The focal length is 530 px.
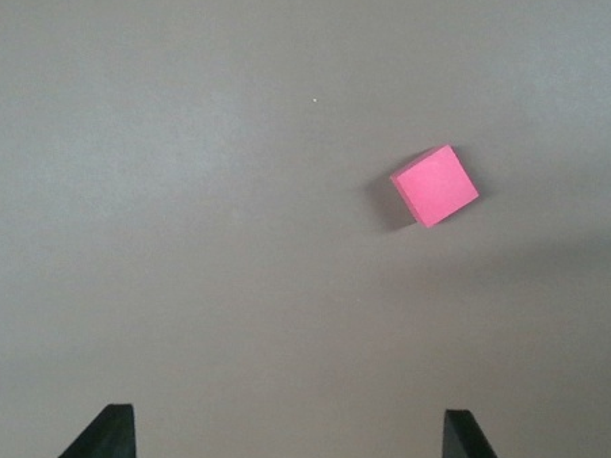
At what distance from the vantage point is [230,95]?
566 millimetres

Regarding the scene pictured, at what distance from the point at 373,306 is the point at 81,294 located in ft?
1.087

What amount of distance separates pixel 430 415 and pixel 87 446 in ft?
1.750

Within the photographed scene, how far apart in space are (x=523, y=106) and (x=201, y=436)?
0.519 m

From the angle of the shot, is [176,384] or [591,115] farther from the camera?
[176,384]

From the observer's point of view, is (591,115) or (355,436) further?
(355,436)

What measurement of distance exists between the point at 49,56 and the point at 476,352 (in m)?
0.570

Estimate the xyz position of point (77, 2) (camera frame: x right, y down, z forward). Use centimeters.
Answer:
(-24.1, -24.0, 56.5)

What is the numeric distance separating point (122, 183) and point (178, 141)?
78 millimetres

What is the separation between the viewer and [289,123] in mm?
566

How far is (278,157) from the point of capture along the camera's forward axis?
0.571 meters

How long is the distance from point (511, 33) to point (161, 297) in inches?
18.61

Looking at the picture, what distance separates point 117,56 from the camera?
56.9 cm

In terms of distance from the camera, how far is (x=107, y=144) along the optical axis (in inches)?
22.87

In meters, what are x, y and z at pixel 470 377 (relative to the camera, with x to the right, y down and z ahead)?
(0.188, 0.169, 0.586)

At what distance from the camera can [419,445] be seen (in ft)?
1.967

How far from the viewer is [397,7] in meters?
0.543

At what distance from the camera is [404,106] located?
0.555 metres

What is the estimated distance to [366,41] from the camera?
1.804 feet

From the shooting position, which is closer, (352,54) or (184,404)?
(352,54)

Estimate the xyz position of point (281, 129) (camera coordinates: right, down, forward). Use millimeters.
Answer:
(-26, -106, 567)
